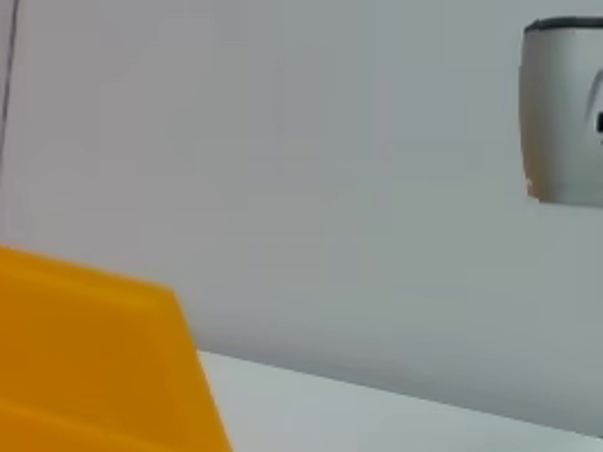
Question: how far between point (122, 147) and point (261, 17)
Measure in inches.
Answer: 4.8 inches

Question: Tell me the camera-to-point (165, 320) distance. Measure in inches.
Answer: 20.9 inches

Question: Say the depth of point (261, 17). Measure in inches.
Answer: 33.5 inches

